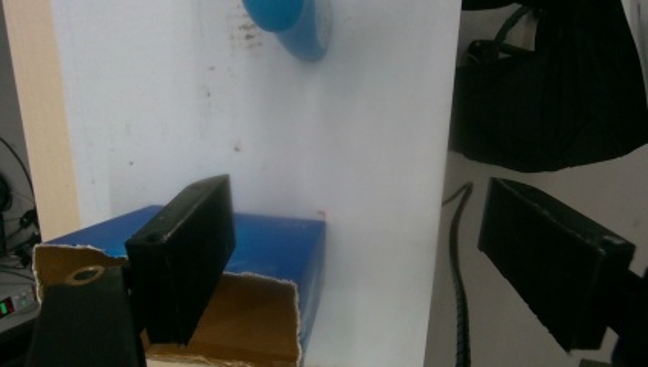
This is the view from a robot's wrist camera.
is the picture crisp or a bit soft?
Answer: it's a bit soft and grainy, with fairly dull lighting.
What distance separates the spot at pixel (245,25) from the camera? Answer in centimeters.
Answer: 39.2 cm.
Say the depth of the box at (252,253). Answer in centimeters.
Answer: 32.3 cm.
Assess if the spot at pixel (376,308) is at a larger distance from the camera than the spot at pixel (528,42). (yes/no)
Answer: No.
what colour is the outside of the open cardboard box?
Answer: the outside of the box is blue.
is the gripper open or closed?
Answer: the gripper is open, with its two black fingers spread wide apart.
